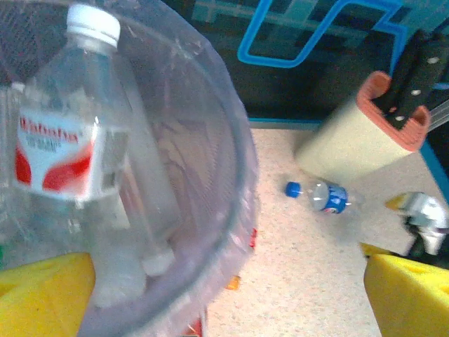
[request] what side of the red-and-white label at (69, 159) is the gripper on, horizontally speaking, in this image?
[reply] right
[request] Is the gripper to the right or left of the white cap at (86, 20) in the image?
[reply] right
[request] The white cap at (86, 20) is the goal: which vertical direction on screen gets the red-and-white label at (69, 159) there?
[reply] up
[request] Is 0.06 m forward too far, in the sense that the gripper's fingertips would go past the red-and-white label at (69, 159)?
[reply] No
